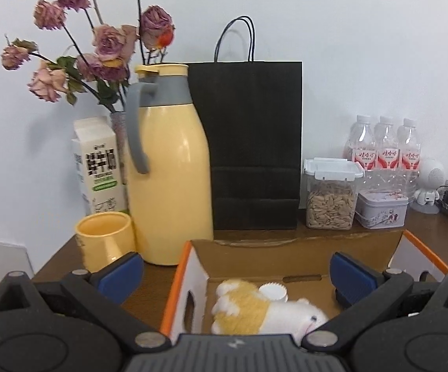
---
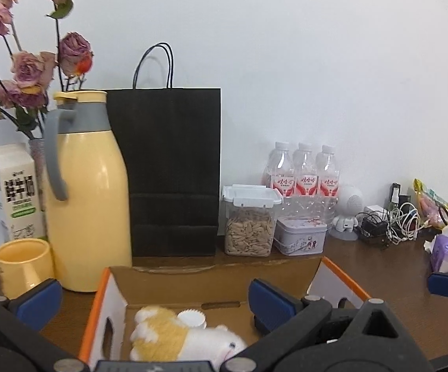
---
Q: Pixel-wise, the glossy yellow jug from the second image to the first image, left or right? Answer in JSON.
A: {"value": "right"}
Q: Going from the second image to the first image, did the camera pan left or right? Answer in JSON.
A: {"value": "left"}
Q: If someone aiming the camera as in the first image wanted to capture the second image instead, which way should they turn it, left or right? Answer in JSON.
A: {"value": "right"}
